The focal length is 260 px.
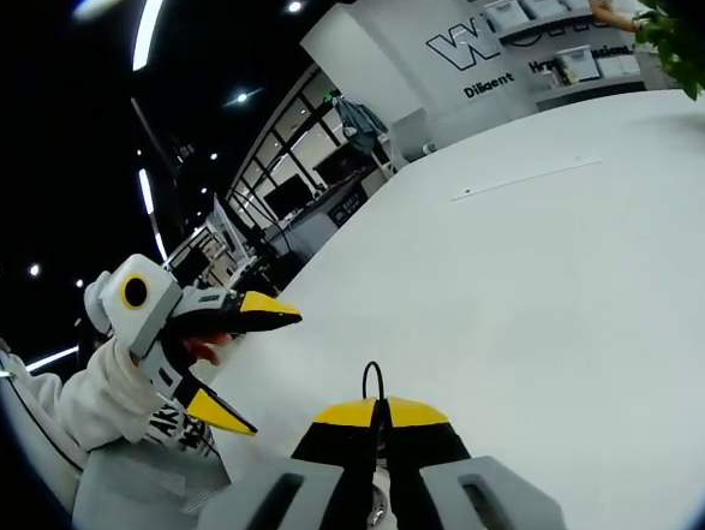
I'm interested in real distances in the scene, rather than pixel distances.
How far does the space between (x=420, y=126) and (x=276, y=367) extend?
2.288 metres

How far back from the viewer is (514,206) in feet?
0.975

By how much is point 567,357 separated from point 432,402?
105 millimetres

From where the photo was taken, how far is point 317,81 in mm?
2883

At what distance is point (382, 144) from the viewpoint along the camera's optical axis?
2.332m

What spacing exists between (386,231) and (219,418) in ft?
1.553

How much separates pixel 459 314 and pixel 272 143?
4.614 m

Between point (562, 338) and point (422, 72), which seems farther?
point (422, 72)

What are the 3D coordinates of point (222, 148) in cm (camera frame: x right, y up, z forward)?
(-227.0, 202.3, 366.9)

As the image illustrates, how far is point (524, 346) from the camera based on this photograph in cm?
14.8

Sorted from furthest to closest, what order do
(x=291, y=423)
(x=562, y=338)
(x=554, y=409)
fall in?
(x=291, y=423)
(x=562, y=338)
(x=554, y=409)

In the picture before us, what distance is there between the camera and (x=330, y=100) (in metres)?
3.024

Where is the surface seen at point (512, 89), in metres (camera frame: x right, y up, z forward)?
(1.351, 1.593, 1.515)

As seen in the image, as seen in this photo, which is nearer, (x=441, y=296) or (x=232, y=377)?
(x=441, y=296)

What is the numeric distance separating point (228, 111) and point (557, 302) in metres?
4.080

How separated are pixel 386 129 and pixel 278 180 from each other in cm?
286.7

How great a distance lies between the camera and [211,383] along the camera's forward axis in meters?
0.503

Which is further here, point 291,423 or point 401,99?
point 401,99

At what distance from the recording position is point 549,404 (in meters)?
0.102

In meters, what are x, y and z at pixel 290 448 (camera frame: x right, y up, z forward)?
(-0.069, -0.188, 0.208)

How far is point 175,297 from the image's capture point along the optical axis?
19.2 centimetres

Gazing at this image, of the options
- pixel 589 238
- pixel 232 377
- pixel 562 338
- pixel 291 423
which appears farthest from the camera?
pixel 232 377

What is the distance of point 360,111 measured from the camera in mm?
2071
